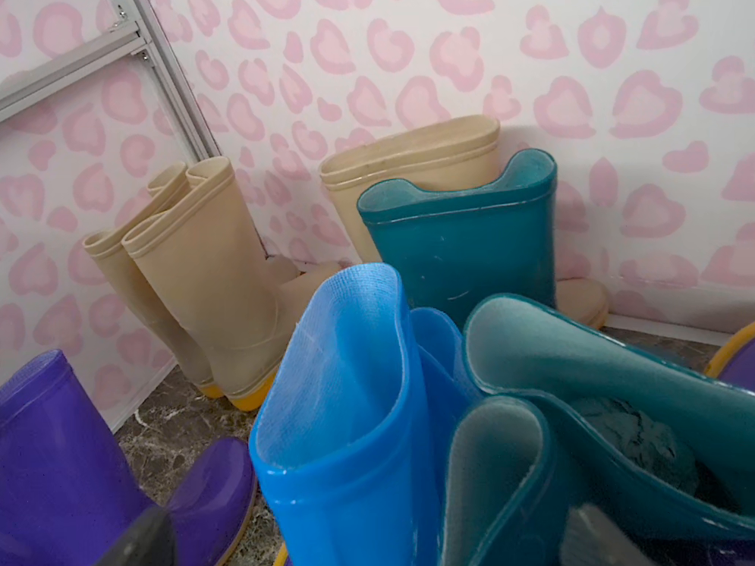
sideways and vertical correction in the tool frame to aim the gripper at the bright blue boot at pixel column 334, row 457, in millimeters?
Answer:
To line the gripper up with the bright blue boot at pixel column 334, row 457 in its own frame, it should move 11 mm to the left and 41 mm down.
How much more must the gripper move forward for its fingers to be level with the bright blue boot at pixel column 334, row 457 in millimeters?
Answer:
For the fingertips to be even with the bright blue boot at pixel column 334, row 457, the arm must advance 54 mm.
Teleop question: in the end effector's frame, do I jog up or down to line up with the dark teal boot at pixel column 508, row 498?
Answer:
In the tool frame, the vertical direction toward the dark teal boot at pixel column 508, row 498 is down.
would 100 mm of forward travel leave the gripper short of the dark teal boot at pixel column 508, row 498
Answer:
No
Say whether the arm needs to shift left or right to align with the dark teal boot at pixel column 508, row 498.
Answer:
Horizontally, the dark teal boot at pixel column 508, row 498 is offset from the gripper to the right.
